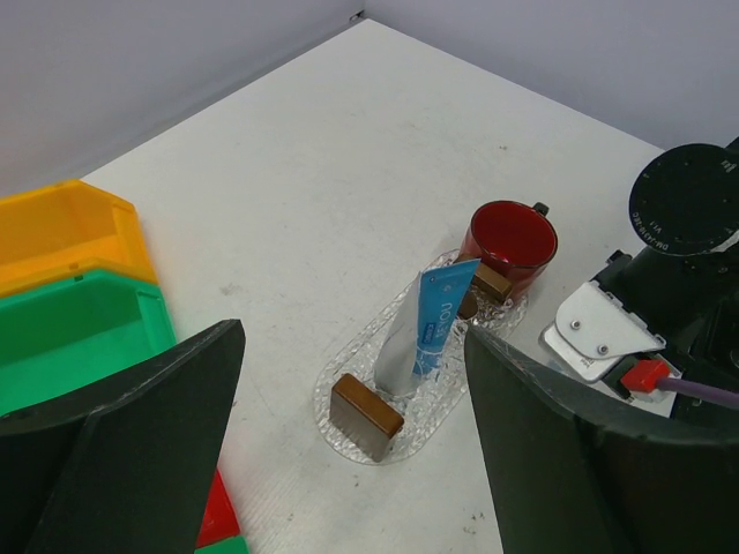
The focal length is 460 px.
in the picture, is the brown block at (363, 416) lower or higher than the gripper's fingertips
lower

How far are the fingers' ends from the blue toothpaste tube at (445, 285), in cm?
approximately 19.2 centimeters

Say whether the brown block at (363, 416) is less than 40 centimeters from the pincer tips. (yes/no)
yes

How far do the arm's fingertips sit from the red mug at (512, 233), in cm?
approximately 39.5 centimeters

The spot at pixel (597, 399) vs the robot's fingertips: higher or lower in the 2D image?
lower

